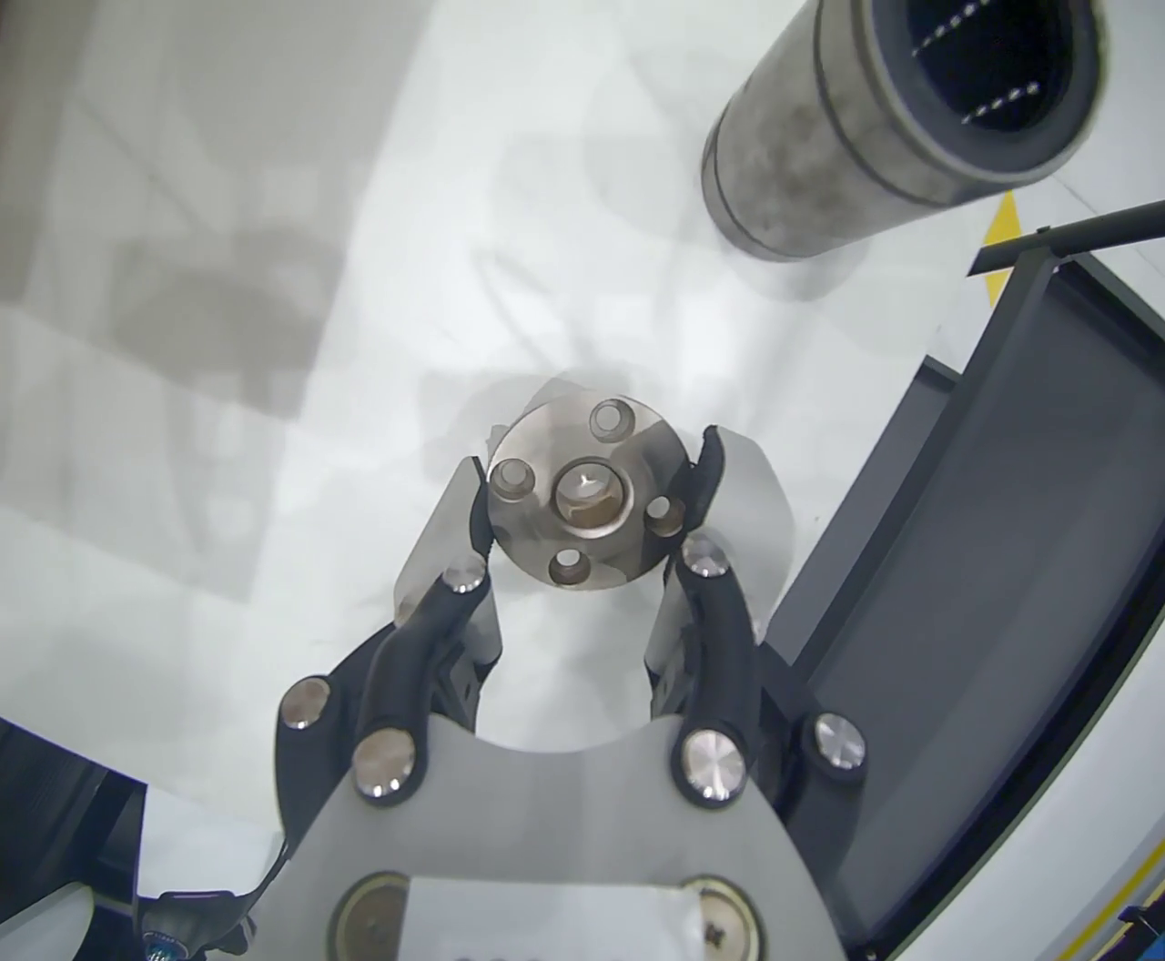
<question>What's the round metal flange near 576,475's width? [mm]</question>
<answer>44 mm</answer>
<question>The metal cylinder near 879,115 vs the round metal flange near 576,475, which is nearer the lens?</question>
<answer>That would be the metal cylinder.</answer>
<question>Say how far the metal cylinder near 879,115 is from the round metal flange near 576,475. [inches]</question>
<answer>approx 3.4 in</answer>
